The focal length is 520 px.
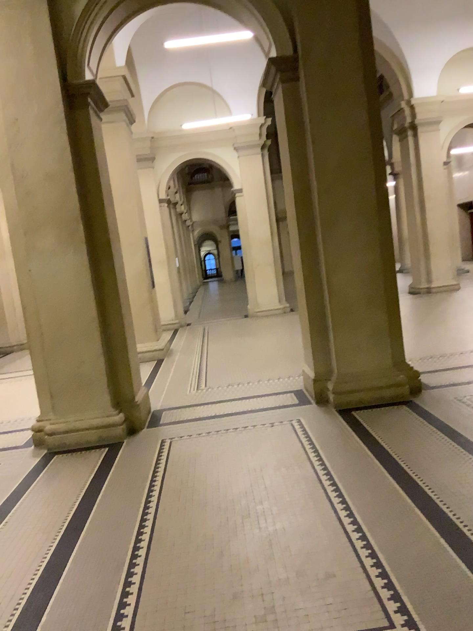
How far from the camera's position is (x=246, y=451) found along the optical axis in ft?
13.4

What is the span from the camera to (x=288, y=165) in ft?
15.7

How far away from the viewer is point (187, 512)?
10.4ft

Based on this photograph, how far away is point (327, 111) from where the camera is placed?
4.69 meters

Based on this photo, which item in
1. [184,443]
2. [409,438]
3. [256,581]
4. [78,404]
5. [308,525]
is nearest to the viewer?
[256,581]

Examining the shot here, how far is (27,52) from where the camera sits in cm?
448

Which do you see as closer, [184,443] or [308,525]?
[308,525]

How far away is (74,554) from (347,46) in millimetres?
4497

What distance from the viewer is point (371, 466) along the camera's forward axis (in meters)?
3.48

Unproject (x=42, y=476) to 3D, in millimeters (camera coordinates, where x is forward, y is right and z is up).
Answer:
(4086, -1512, -1306)

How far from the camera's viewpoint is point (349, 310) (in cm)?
485

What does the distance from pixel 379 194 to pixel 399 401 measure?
1.91 m

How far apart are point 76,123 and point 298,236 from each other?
2254 mm

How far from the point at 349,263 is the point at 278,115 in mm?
1544

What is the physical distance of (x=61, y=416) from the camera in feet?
15.6

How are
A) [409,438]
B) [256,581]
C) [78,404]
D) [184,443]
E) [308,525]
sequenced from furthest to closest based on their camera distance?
[78,404] → [184,443] → [409,438] → [308,525] → [256,581]

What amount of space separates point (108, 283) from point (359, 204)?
2.43 m

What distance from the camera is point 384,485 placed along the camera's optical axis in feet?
10.4

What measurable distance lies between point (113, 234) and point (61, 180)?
0.67 m

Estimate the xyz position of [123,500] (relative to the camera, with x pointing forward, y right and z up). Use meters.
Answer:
(3.45, -0.74, -1.26)

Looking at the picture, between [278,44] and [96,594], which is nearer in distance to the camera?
[96,594]

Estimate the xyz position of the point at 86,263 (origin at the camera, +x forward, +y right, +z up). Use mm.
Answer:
(4766, -1360, 409)

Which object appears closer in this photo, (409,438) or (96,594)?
(96,594)
